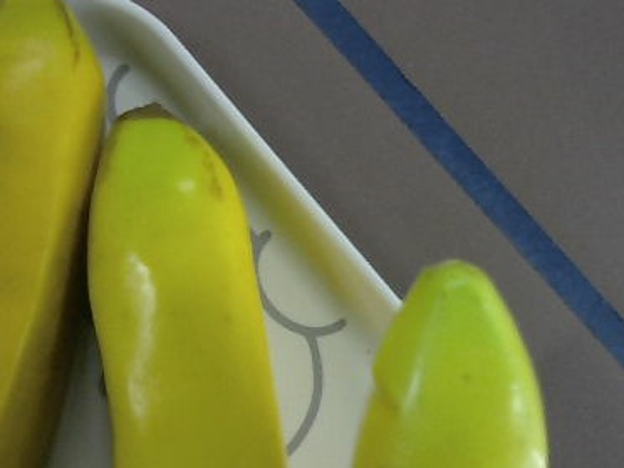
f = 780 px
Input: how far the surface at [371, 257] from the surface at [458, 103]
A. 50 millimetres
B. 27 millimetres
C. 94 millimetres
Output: A
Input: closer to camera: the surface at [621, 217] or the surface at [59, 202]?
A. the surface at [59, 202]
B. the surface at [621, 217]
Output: A
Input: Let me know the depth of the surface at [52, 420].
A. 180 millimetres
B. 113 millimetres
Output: A
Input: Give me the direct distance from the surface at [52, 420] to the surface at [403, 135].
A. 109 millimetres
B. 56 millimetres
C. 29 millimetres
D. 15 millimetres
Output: A
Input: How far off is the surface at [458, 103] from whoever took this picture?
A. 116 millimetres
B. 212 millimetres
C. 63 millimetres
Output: B
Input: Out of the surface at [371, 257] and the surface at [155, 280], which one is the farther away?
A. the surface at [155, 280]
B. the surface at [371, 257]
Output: B
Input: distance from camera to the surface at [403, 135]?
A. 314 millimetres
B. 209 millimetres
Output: B
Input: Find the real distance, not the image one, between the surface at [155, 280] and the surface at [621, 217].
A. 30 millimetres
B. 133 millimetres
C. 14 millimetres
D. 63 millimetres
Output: B
